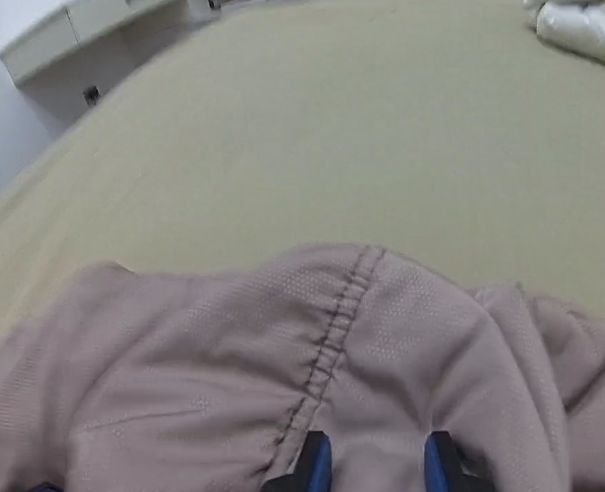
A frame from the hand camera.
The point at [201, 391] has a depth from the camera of 14.1 centimetres.
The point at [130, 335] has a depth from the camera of 16.3 centimetres.
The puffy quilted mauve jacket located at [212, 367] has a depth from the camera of 14.9 centimetres.
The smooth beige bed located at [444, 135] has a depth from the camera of 35.5 centimetres.
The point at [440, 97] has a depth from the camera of 42.2 centimetres.
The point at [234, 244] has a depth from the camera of 29.2 centimetres.
